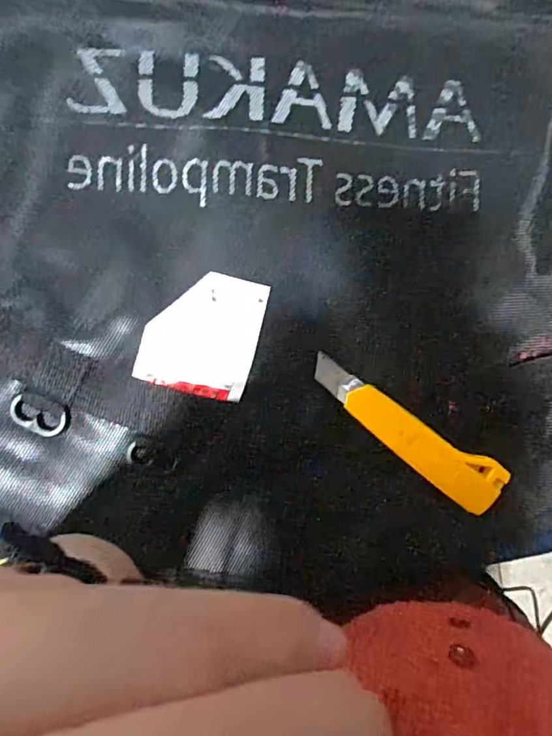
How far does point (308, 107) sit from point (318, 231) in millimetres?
93

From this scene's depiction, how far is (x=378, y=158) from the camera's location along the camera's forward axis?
15.43 inches

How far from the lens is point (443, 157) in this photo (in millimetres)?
395

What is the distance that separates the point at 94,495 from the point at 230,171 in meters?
0.252

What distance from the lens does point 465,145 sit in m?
0.397

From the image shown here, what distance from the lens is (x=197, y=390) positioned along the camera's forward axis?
0.362 metres

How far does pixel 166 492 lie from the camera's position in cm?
35.6

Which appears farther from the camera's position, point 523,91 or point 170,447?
point 523,91

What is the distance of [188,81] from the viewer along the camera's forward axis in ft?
1.227

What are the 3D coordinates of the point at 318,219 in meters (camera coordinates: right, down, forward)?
(0.032, -0.113, 0.386)

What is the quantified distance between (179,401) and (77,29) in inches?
11.22

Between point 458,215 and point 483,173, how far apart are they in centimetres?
3.8

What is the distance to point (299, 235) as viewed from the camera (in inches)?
15.07

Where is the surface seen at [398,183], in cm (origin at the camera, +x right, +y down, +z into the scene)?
(9.5, -14.3, 39.3)

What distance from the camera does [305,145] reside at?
0.382 m

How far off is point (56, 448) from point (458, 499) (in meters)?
0.287

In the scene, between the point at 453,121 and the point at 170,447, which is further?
the point at 453,121

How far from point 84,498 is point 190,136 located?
0.889ft

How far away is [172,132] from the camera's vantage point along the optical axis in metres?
0.372

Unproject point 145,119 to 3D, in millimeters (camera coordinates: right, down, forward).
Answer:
(-96, -182, 372)
